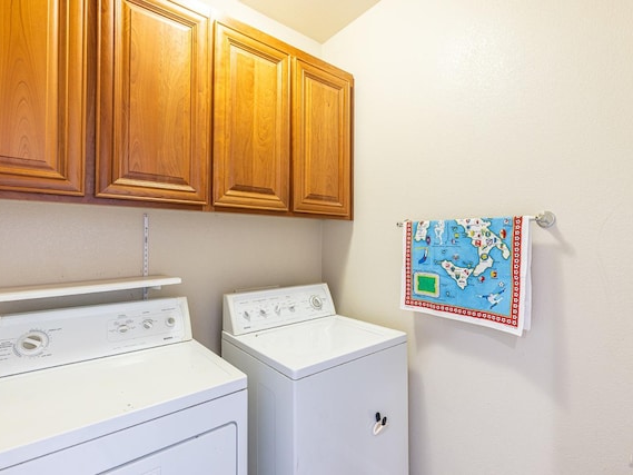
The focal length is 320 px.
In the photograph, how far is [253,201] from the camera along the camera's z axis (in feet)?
4.54

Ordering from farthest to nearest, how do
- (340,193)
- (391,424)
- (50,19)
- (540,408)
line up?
(340,193) > (391,424) > (540,408) > (50,19)

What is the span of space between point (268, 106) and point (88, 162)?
76cm

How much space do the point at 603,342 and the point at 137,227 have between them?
1.80 m

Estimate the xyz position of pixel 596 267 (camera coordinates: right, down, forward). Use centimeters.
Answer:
(91, 10, 104)

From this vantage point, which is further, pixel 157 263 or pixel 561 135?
pixel 157 263

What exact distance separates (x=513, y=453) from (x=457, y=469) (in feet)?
0.92

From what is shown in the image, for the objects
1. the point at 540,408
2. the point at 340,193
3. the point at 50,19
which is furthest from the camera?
the point at 340,193

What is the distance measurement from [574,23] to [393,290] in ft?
4.04

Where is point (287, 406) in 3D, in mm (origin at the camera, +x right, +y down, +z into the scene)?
(-98, 571, 1074)

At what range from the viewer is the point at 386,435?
1.35m

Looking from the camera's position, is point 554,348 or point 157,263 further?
point 157,263

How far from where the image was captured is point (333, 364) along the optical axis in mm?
1169

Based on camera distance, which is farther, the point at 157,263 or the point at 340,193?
the point at 340,193

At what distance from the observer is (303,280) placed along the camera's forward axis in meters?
2.00

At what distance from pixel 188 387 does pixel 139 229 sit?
0.80 metres

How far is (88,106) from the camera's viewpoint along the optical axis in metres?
1.02

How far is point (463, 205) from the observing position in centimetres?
137

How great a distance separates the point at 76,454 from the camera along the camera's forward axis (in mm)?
731

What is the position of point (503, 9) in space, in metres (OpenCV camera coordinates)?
(0.72, -0.88, 1.24)

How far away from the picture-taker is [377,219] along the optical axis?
67.3 inches

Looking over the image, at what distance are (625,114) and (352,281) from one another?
1.31 metres

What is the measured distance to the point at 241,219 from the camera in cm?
173
